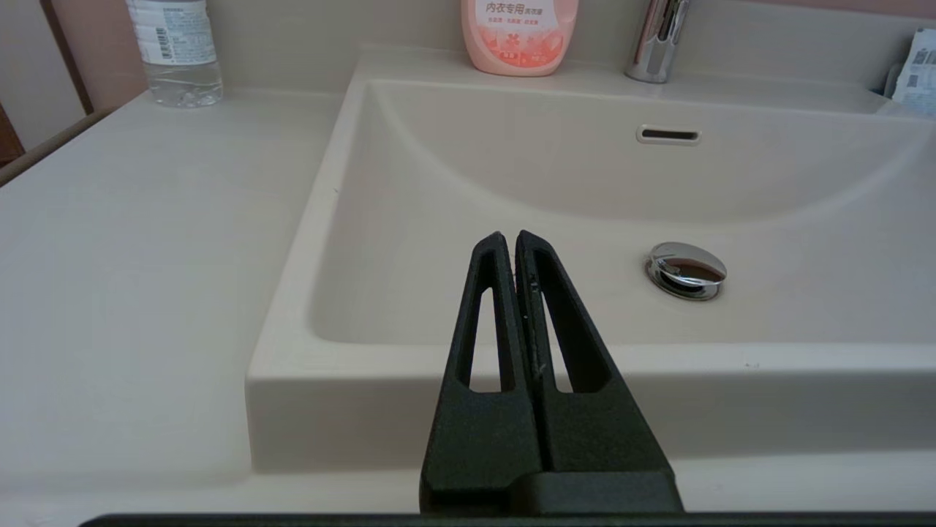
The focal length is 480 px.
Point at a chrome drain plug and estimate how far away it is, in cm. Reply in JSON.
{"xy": [684, 268], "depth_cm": 41.3}
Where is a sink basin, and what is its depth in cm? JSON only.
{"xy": [778, 372], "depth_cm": 18.3}
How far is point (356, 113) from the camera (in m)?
0.322
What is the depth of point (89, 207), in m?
0.319
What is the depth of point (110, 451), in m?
0.193
